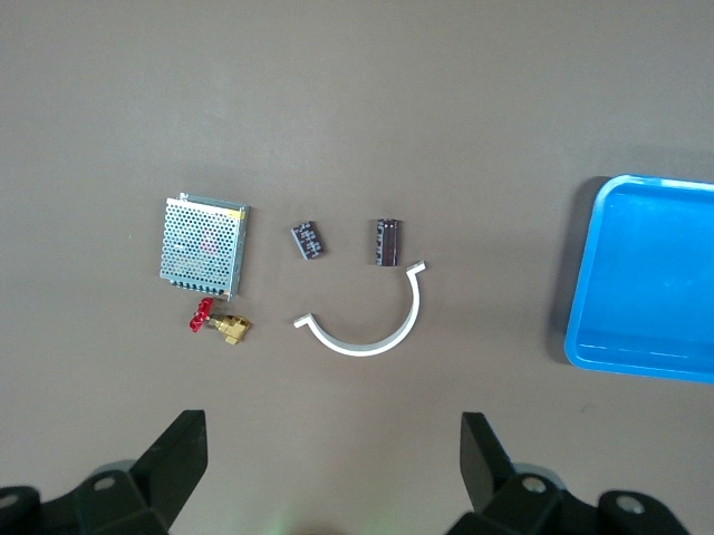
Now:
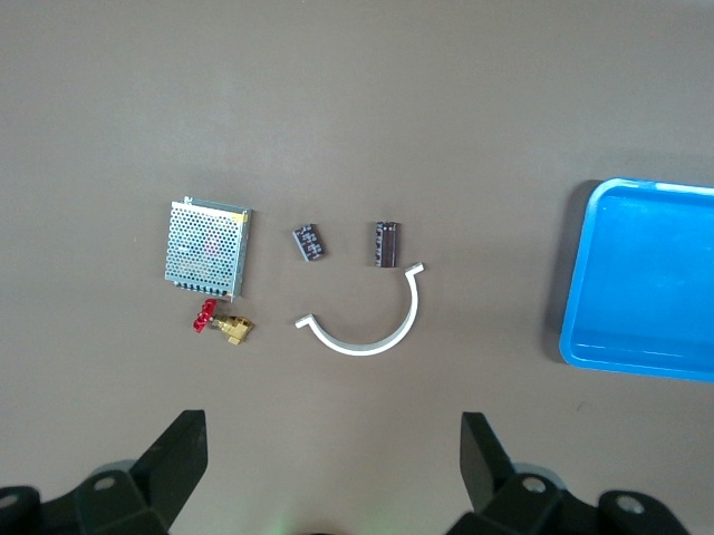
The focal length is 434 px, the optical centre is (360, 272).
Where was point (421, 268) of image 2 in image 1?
[422, 266]
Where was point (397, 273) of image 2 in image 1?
[398, 272]
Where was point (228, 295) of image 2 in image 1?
[224, 294]
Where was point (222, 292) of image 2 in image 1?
[219, 291]
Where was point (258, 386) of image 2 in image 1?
[256, 386]
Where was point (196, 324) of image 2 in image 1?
[193, 324]
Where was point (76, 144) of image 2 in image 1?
[68, 138]
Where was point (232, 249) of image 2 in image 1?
[229, 246]
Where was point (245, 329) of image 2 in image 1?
[243, 328]
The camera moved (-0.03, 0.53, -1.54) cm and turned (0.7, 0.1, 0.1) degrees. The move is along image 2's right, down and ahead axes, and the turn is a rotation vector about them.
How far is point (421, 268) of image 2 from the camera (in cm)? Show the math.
Same point in image 1: (422, 266)
Lens distortion: small
Corrected for the turn = (422, 266) rotated by (-0.7, -0.1, -0.1) degrees = (421, 271)
Disparity in y = 271 - 268 = 3 px, too small to triangulate
Estimated depth ≈ 60.4 cm
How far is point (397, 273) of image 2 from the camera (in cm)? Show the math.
Same point in image 1: (398, 272)
Lens distortion: small
Corrected for the turn = (398, 272) rotated by (-0.7, -0.1, -0.1) degrees = (397, 277)
Disparity in y = 277 - 273 = 4 px, too small to triangulate
Estimated depth ≈ 62.3 cm
